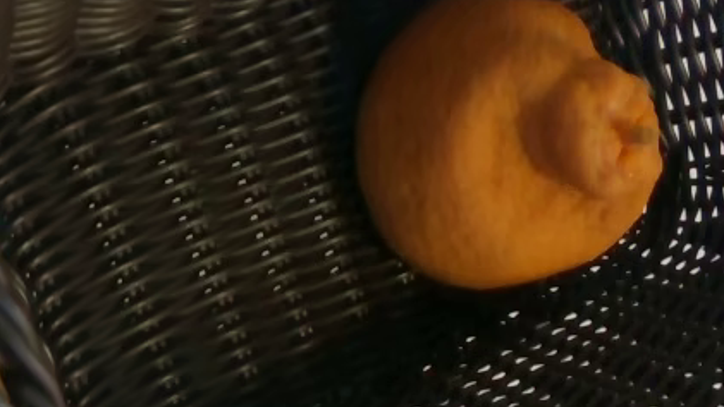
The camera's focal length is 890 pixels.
distance from the basket at pixel [102, 55] to the orange at pixel [511, 162] is roughly 8 centimetres
The estimated width of the orange at pixel [511, 162] is 6 centimetres.
The distance from the camera to the orange at pixel [511, 162] comes out to 18 centimetres.
